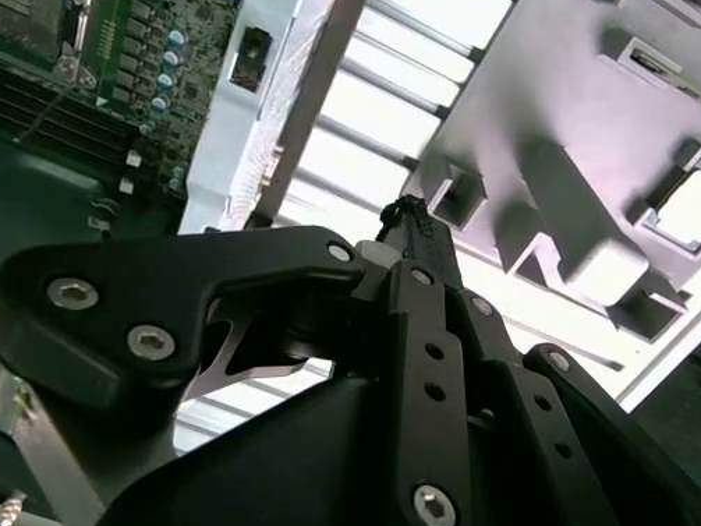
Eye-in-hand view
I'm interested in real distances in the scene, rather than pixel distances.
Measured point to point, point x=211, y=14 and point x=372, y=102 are 4.2 in apart.
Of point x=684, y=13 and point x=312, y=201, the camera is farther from point x=312, y=201.
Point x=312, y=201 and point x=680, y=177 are 9.6 in apart.
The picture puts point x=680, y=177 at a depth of 13.5 in.
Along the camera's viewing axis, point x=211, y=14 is 12.5 in out.
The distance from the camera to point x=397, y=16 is 12.8 in.
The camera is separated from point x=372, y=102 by 13.9 in.
